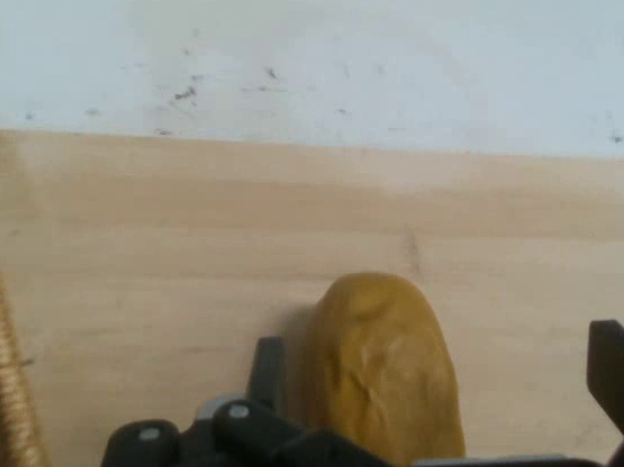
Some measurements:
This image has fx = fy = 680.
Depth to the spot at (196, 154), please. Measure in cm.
Approximately 32 cm.
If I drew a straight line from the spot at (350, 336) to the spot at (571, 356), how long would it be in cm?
Approximately 13 cm.
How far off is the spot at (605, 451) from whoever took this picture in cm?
Approximately 30 cm.
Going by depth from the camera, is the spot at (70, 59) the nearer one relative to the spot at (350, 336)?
Nope.
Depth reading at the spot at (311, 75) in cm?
Approximately 36 cm.
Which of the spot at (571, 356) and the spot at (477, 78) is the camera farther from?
The spot at (477, 78).
